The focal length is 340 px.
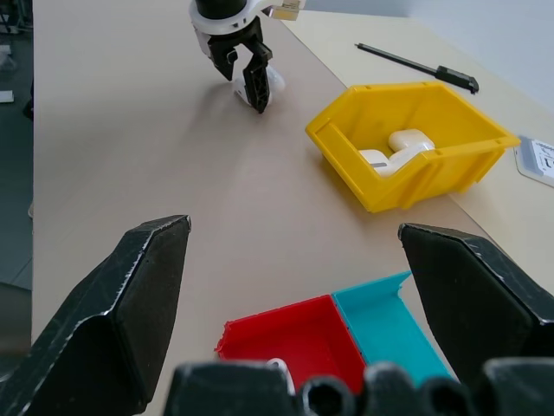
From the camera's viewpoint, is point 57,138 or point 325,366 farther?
point 57,138

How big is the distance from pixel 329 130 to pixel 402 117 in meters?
0.125

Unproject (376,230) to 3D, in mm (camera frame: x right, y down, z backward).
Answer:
(100, 23, -326)

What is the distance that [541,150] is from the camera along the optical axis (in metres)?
0.515

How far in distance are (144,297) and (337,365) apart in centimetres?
19.4

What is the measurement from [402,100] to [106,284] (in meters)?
0.403

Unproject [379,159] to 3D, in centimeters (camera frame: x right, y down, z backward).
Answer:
(11.7, -5.1, -37.1)

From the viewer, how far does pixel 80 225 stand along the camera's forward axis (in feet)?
0.867

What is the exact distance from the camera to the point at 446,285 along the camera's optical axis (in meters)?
0.078

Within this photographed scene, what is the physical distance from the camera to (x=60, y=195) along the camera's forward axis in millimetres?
279

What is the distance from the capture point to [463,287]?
0.072 metres

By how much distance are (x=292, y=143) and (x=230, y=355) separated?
0.817 feet

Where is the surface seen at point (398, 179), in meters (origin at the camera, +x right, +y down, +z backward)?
(0.112, -0.023, -0.302)

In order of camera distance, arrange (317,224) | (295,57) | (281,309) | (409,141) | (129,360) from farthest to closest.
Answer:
(295,57)
(409,141)
(317,224)
(281,309)
(129,360)

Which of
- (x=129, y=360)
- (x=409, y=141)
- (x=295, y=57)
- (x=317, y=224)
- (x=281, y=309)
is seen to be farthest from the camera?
(x=295, y=57)

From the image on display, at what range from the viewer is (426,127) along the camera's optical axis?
16.68 inches

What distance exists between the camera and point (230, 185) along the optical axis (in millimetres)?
327

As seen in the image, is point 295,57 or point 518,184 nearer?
point 518,184

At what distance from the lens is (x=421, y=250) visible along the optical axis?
0.296 feet

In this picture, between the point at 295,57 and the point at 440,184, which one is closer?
the point at 440,184

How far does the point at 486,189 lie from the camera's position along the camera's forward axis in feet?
1.376

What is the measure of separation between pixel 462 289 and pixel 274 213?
0.245 meters

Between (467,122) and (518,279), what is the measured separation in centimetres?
38.3
